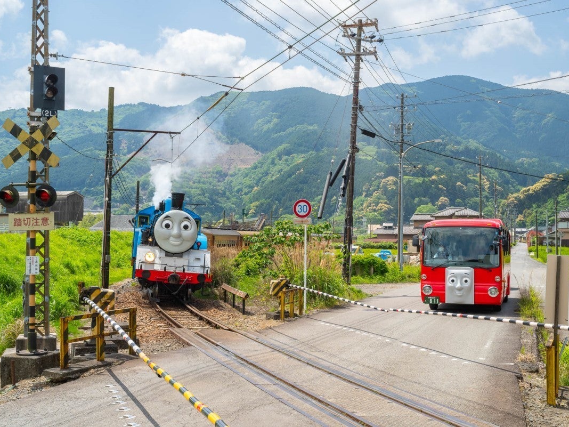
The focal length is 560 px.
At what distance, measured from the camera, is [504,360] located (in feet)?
31.3

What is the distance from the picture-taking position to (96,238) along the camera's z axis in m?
42.4

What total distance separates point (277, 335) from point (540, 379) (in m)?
5.23

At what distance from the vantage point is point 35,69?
387 inches

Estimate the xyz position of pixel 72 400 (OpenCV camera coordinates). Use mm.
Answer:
(-2622, 2309, 6976)

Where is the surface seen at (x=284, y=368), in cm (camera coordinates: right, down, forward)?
(0, 239, 870)

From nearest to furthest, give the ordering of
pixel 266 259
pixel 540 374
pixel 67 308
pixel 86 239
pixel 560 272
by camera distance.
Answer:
pixel 560 272, pixel 540 374, pixel 67 308, pixel 266 259, pixel 86 239

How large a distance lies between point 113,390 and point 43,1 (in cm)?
746

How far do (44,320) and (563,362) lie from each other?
28.1 feet

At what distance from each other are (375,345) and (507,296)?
34.2 feet

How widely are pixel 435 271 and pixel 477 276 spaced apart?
111 cm

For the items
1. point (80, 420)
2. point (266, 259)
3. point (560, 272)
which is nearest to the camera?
point (80, 420)

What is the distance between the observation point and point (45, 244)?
32.6ft

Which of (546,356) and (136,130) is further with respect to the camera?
(136,130)

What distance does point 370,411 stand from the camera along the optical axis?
6.49 metres

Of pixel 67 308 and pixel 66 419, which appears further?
pixel 67 308

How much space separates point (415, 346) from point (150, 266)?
34.6ft

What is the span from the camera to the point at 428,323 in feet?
45.5

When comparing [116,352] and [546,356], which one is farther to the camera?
[116,352]

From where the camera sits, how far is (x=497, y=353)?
10.1 metres

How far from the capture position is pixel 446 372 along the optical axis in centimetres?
858

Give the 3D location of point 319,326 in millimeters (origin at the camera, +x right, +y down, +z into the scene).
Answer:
(807, 2614, 13021)

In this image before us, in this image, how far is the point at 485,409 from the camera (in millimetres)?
6591
